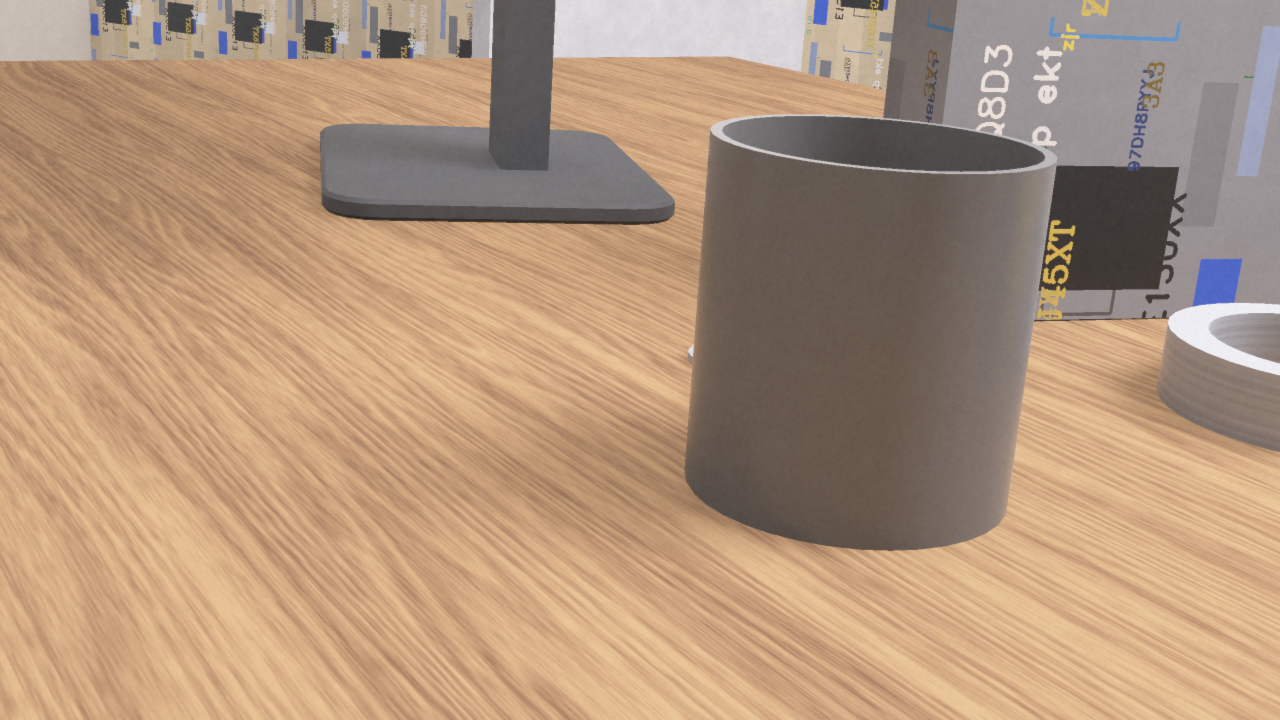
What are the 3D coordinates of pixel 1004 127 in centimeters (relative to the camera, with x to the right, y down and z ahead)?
(13.7, -8.7, 57.4)

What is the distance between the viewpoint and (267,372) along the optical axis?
48.6 cm

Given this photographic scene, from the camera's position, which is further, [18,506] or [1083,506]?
[1083,506]

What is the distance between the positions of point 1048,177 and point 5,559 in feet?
0.862

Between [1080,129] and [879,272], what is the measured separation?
0.257m

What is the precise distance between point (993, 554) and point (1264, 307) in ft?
0.734

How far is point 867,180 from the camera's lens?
356 mm

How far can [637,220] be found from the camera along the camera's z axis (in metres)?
0.727

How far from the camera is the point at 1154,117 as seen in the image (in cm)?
59.0

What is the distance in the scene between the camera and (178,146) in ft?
2.789

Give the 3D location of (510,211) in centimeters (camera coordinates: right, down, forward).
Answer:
(-6.0, -6.9, 71.3)

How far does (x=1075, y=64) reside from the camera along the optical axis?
574 mm

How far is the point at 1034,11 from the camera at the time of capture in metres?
0.563

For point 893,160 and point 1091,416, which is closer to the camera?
point 893,160

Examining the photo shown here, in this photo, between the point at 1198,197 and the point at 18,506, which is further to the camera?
the point at 1198,197

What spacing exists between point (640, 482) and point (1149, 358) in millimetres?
241

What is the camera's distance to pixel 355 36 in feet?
12.383

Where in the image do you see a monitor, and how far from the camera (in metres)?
(498, 165), 0.797 metres
